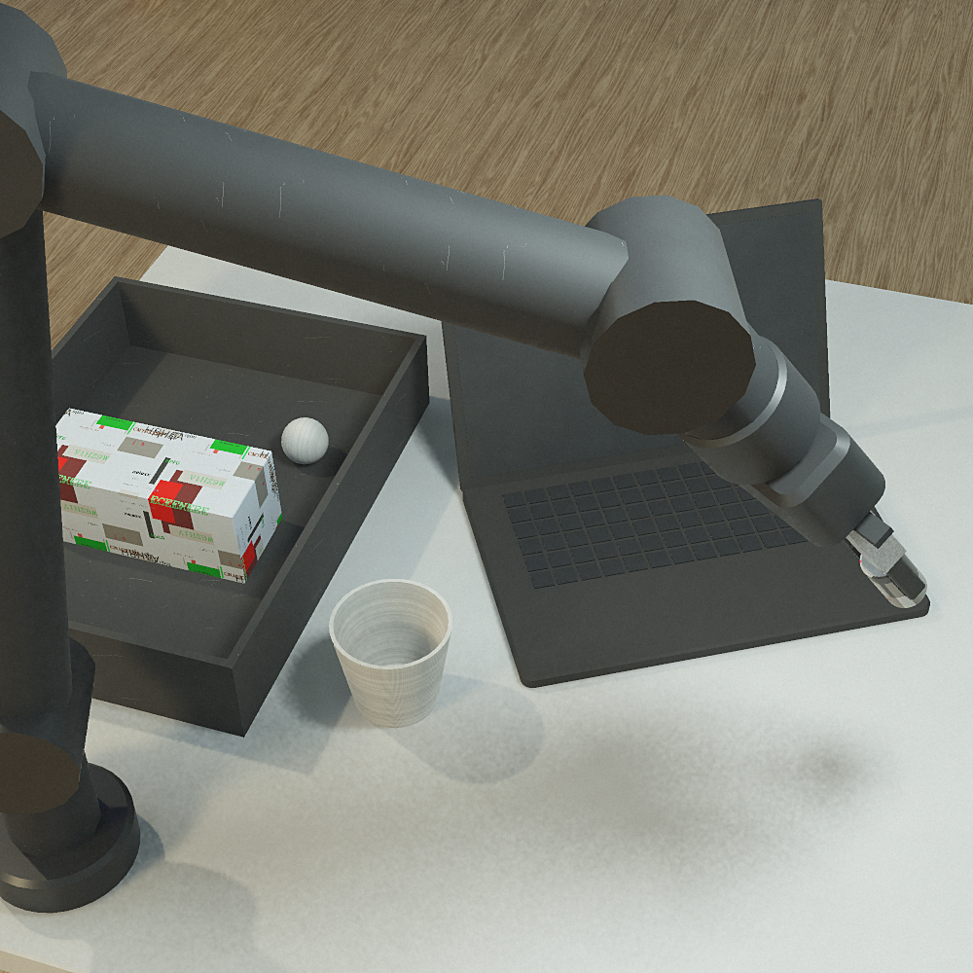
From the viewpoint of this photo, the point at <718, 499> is 1.4 m away.
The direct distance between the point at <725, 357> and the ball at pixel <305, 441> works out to 0.7 m.
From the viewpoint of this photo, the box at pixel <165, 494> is 1.3 m away.
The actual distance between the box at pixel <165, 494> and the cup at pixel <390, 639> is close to 0.2 m.
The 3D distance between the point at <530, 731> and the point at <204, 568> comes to 0.3 m.
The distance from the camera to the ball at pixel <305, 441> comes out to 1.4 m.
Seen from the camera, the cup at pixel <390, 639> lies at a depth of 1.3 m.
